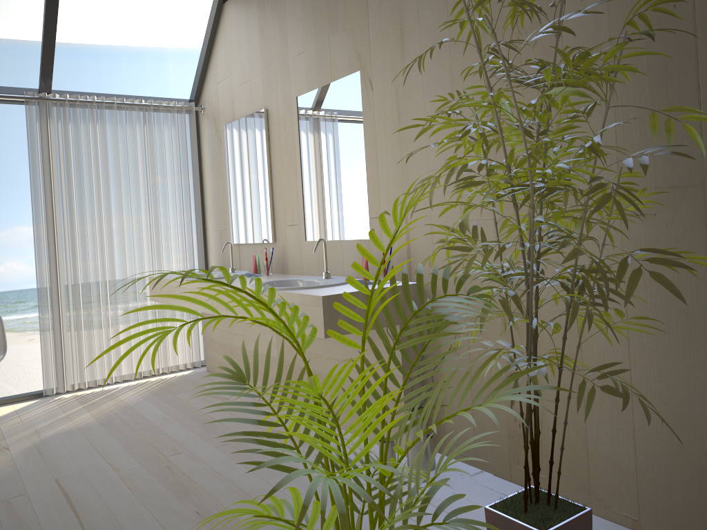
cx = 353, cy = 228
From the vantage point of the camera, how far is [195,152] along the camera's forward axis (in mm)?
4795

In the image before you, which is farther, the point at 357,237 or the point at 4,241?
the point at 4,241

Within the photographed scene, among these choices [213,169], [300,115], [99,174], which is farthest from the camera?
[213,169]

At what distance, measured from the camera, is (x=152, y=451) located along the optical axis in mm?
3028

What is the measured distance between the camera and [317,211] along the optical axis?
3.53 metres

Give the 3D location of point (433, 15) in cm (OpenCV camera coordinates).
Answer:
(35, -92, 265)

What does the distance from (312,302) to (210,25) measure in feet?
9.16

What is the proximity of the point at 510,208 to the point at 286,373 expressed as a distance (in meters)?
1.90

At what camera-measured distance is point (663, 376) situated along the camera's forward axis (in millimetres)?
1900

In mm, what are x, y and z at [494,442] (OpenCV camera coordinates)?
(574, 873, 2495)

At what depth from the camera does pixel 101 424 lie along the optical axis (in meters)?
3.53

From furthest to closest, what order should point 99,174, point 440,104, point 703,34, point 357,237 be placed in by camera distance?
point 99,174 > point 357,237 > point 440,104 > point 703,34

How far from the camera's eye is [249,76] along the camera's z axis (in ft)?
13.6

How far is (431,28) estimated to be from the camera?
267 cm

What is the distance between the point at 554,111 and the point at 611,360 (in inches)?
34.6

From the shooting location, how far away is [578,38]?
2080mm

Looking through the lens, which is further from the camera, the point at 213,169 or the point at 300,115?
the point at 213,169

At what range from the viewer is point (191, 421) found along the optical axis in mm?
3485

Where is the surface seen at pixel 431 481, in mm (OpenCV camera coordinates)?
(159, 517, 1248)

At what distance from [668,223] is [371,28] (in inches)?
68.7

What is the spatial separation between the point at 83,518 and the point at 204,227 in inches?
112

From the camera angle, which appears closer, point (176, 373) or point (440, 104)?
point (440, 104)

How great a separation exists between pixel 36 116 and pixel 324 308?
2851 mm
